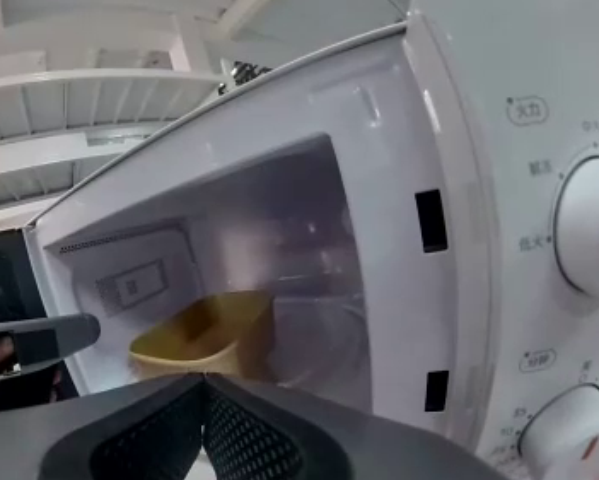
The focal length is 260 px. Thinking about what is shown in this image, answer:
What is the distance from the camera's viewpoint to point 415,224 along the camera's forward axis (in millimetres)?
106

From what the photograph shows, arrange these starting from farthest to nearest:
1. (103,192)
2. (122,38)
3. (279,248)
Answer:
(122,38), (279,248), (103,192)

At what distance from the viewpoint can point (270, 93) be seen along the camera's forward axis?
0.352 ft

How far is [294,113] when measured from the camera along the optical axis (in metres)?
0.108

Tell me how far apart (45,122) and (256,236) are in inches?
63.22

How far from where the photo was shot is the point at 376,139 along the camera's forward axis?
0.338ft

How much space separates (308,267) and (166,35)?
2446 millimetres

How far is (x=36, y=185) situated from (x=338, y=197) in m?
1.462

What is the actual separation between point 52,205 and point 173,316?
0.176m

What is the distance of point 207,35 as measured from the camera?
6.501 ft

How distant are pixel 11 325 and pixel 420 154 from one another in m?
0.213

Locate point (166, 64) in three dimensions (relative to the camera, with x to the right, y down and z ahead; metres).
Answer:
(-1.631, -2.484, 2.847)

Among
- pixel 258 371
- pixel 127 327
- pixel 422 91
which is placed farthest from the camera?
pixel 127 327

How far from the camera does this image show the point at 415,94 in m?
0.095

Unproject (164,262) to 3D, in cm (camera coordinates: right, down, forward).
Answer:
(-21.8, 3.6, 38.1)

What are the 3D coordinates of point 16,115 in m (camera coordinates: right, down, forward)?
(-1.396, -0.718, 0.740)

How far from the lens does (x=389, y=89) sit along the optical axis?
0.097 meters

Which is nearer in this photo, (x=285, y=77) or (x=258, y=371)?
(x=285, y=77)

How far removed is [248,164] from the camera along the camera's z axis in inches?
4.73

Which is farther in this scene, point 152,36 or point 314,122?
point 152,36

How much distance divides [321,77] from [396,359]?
12.6cm

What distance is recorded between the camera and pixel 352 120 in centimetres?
10.3

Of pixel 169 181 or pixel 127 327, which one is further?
pixel 127 327
